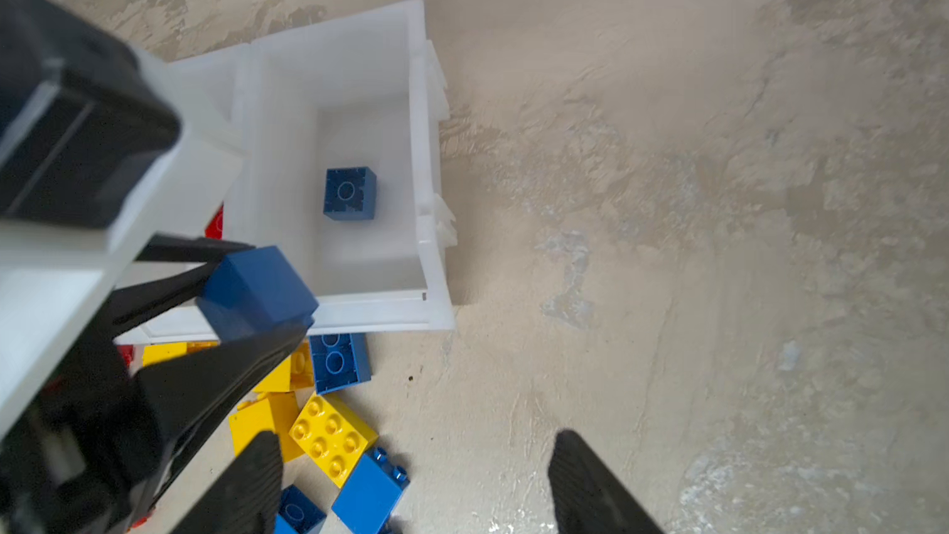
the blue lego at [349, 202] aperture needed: 4 centimeters
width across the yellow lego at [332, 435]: 5 centimeters
